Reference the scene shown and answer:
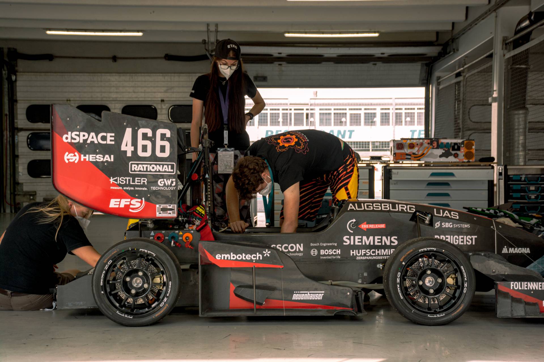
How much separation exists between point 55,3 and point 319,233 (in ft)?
22.4

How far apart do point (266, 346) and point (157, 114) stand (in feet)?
29.6

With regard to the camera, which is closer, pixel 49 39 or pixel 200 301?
pixel 200 301

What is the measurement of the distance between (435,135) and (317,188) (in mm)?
6949

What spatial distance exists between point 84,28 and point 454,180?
7270 millimetres

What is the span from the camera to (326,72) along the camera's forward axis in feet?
32.1

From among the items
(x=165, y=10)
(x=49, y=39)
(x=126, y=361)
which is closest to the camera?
(x=126, y=361)

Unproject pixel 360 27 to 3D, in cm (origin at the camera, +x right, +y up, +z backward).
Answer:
(167, 290, -865)

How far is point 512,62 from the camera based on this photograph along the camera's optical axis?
6555mm

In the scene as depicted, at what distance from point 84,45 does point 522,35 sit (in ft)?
28.8

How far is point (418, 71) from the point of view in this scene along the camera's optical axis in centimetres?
980

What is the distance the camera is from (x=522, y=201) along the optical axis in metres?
6.11

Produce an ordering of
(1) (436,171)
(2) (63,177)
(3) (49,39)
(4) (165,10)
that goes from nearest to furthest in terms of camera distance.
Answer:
(2) (63,177), (1) (436,171), (4) (165,10), (3) (49,39)

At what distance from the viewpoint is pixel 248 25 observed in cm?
865

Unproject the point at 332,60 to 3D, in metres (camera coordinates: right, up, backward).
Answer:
(1.26, 2.51, -9.56)

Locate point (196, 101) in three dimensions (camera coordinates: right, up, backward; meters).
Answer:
(-0.58, 0.61, -3.52)

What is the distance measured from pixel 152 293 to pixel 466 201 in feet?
17.7

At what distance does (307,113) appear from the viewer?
10.8 meters

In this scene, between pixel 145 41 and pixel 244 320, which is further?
pixel 145 41

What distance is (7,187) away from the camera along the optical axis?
410 inches

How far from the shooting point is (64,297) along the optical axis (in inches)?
105

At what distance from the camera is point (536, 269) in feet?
9.05
